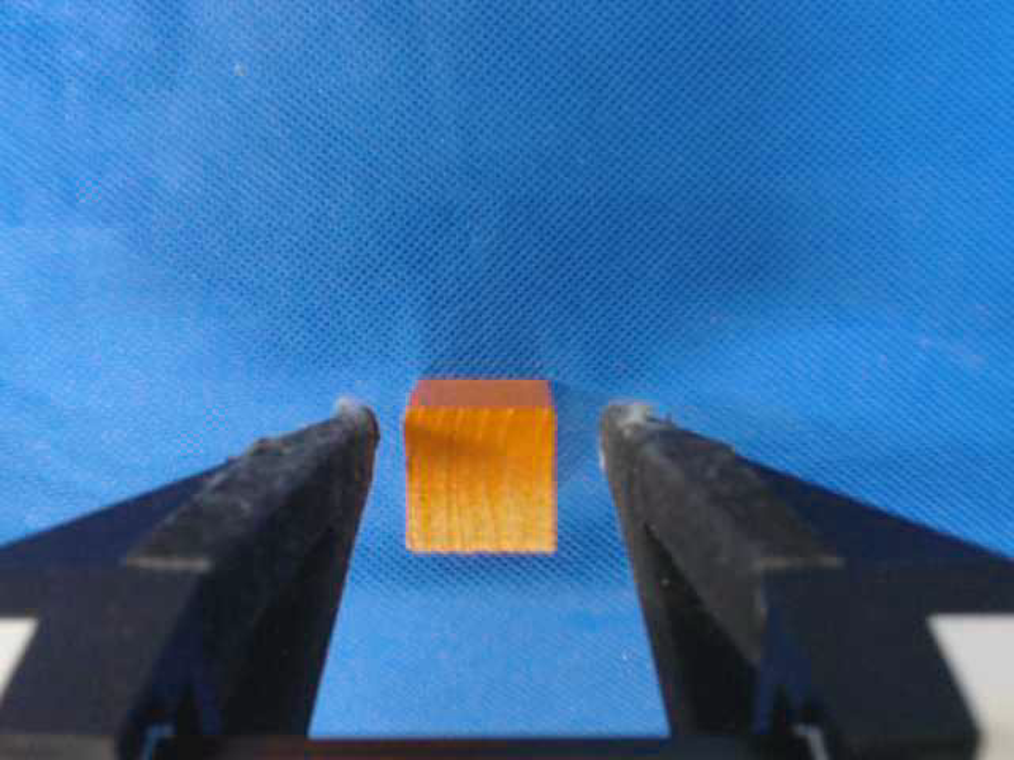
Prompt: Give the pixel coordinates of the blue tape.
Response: can't see any blue tape

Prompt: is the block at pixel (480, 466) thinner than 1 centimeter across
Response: nope

